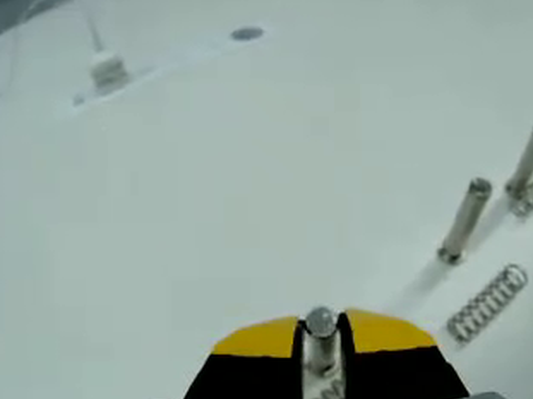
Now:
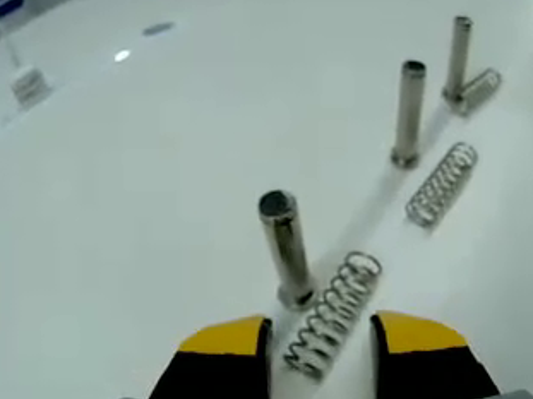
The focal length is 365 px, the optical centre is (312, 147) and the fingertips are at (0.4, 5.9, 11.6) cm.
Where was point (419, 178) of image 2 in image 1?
[463, 285]
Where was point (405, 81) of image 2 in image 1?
[470, 198]
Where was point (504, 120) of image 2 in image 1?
out of view
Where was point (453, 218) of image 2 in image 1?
[488, 335]
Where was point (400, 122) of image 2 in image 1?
[456, 225]
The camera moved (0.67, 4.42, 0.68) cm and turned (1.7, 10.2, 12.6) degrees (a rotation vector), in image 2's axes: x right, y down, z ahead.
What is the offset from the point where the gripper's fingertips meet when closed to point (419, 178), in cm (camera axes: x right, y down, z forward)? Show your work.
Match in image 1: (463, 285)
Lens distortion: too large to triangulate
Estimated depth ≈ 18.4 cm
Right of the camera = (x - centre x) × depth / focal length = (419 - 312) × 18.4 / 365 = 5.4 cm
Down from the camera = (y - centre y) × depth / focal length = (178 - 147) × 18.4 / 365 = 1.6 cm
Offset = (right, down, depth) - fingertips = (5.4, 1.6, 18.4) - (0.4, 5.9, 11.6) = (5.0, -4.3, 6.8) cm
Between the fingers? no
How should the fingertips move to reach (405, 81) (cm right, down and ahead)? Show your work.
Match in image 1: (470, 198)
Lens distortion: large, but it mostly cancels out here
Without the rotation = (470, 198) rotated by (-1.7, -10.2, -12.6) degrees = (406, 179)
Shift in y = 179 - 81 = 98 px
Pixels from centre = 179 - 147 = 32 px
Depth = (focal length × move down - pixels from centre × move ahead) / shift = (365 × 4.42 - 32 × 0.68) / 98 = (1613.3 - 21.76) / 98 = 1591.54 / 98 = 16.2 cm
Right of the camera ≈ 4.3 cm
Down from the camera ≈ -3.0 cm
Offset = (right, down, depth) - fingertips = (4.3, -3.0, 16.2) - (0.4, 5.9, 11.6) = (3.9, -8.9, 4.6) cm
Between the fingers? no
